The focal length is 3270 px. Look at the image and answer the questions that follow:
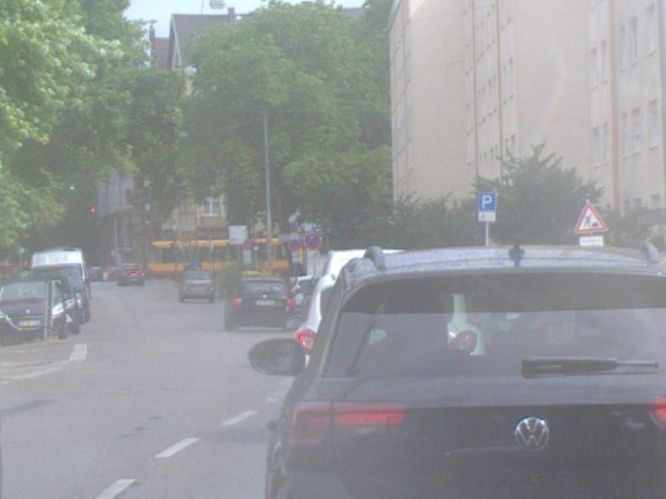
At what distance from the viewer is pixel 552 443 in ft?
33.7

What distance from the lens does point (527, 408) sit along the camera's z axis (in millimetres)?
10380

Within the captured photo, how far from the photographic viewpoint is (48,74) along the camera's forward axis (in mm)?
62777

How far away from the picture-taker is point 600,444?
1041cm

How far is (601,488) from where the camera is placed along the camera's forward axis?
34.3 ft

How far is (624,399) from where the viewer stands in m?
10.5
